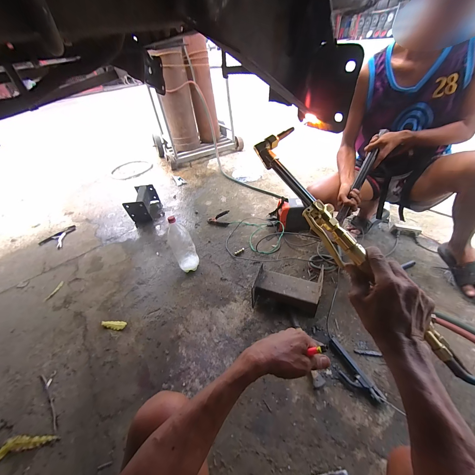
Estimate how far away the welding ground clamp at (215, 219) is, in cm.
126.0
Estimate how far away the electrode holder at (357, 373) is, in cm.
65.8
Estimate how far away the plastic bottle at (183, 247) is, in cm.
96.8
